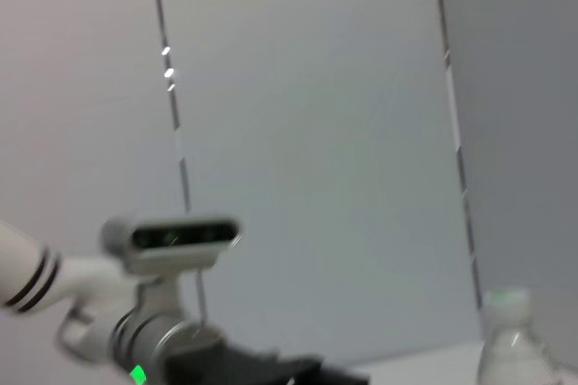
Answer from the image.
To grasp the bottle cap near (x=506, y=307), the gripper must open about 33 millimeters.
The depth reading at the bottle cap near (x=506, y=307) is 431 millimeters.
